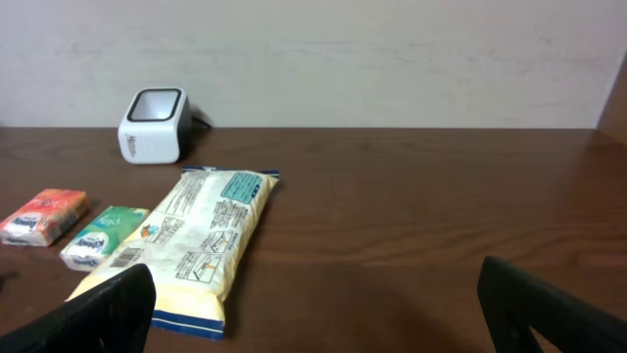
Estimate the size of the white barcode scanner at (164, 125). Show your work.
True size ~ 10.3 cm
Edge pixels: (120, 125), (190, 125)
Apparent size = 190 - 120 = 70 px
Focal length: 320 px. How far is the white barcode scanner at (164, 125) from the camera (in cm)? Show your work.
Depth = focal length * true size / apparent size = 320 * 10.3 / 70 = 47.1 cm
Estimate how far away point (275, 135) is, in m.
0.580
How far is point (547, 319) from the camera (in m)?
0.068
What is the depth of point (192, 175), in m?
0.390
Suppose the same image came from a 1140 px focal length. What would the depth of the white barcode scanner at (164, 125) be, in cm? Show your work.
Depth = focal length * true size / apparent size = 1140 * 10.3 / 70 = 167.7 cm
